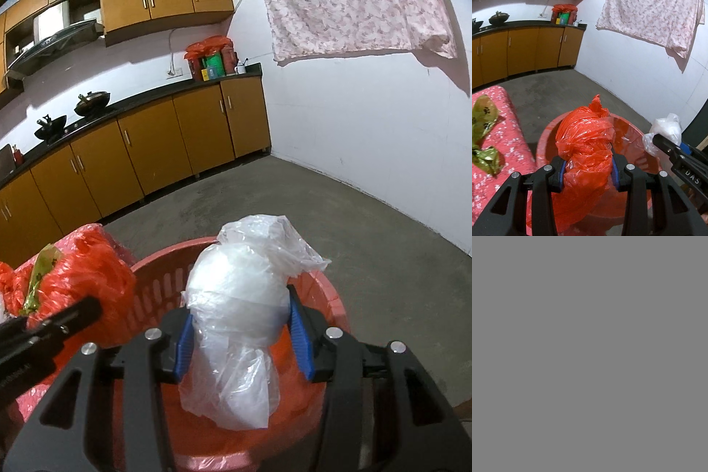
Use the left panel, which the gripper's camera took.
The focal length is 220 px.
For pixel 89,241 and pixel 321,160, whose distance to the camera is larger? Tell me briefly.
Farther: pixel 321,160
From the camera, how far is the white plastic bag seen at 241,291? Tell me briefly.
0.08 m, roughly.
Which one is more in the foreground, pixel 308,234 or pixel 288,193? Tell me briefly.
It's pixel 308,234.
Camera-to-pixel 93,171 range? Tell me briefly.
1.28 m or so.
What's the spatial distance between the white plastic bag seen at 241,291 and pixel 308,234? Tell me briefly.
That's roughly 0.98 m.
